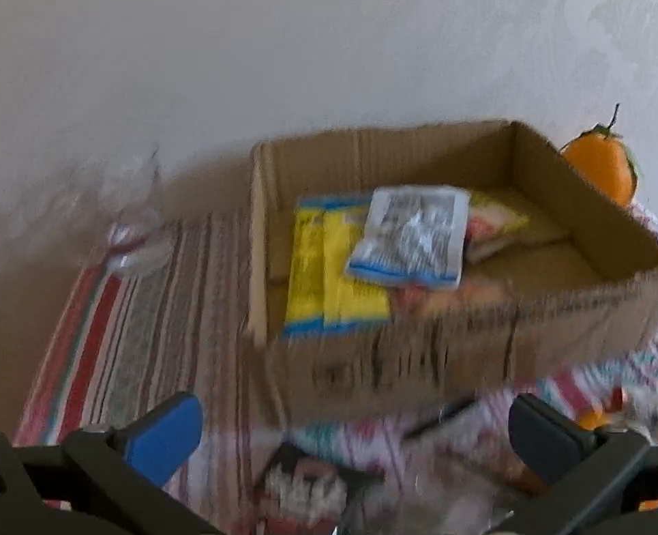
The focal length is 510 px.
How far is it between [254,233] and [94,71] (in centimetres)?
23.3

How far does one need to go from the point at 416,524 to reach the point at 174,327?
22.3 centimetres

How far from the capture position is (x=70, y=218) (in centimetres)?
46.1

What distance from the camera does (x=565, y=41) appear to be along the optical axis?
43.5 centimetres

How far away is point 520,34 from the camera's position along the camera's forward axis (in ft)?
1.41

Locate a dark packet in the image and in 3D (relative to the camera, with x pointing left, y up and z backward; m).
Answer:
(307, 486), at (0.011, -0.104, -0.229)

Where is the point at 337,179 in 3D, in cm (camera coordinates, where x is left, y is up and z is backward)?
(-0.7, 7.9, -45.8)

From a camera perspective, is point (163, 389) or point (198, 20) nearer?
point (163, 389)

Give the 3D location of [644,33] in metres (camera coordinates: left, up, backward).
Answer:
(-0.338, 0.259, -0.433)

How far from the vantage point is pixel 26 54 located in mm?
375

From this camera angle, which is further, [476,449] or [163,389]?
[163,389]

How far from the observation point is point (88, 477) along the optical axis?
3.02 inches

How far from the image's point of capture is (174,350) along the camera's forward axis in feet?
1.11

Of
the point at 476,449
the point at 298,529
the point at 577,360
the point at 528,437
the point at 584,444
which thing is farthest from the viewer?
the point at 577,360

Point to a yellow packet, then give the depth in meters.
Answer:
(315, 278), 0.344 meters

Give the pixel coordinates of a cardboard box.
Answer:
(430, 359)

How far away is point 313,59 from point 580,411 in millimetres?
351

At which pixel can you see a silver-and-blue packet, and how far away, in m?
(410, 237), 0.354 m

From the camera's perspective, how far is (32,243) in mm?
472

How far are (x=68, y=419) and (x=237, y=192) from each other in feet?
0.88

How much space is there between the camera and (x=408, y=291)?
1.066ft
